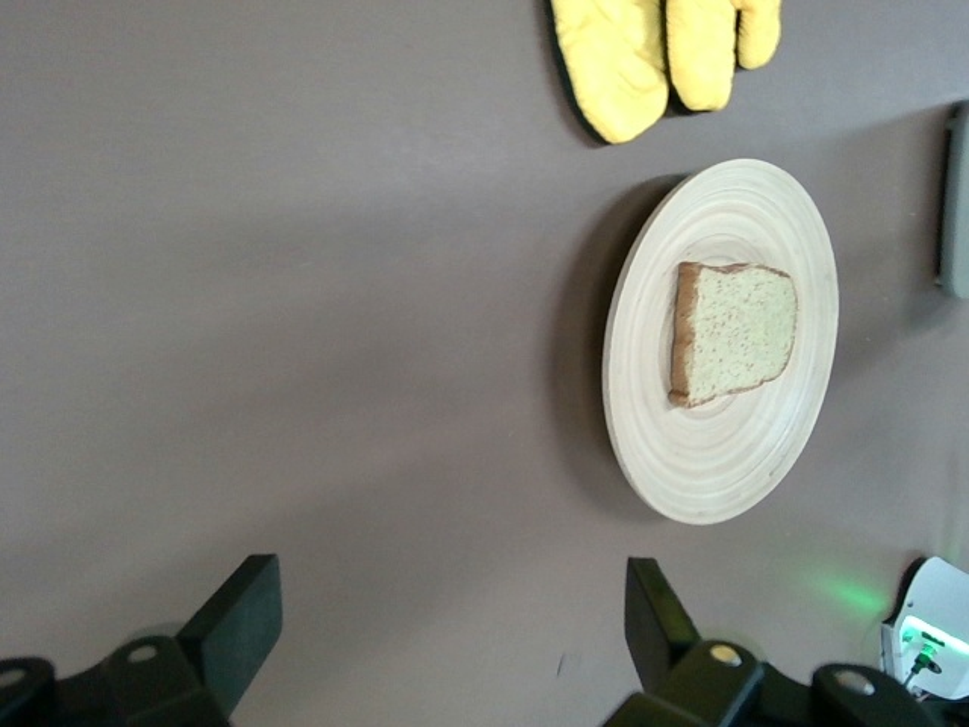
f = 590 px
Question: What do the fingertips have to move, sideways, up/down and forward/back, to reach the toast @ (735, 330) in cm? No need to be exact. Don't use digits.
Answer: Right by twenty-one centimetres / up by seven centimetres / forward by thirty-three centimetres.

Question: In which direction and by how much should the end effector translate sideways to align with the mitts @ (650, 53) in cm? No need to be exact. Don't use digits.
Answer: Right by twelve centimetres.

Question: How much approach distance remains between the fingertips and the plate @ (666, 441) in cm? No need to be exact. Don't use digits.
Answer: Thirty-one centimetres.

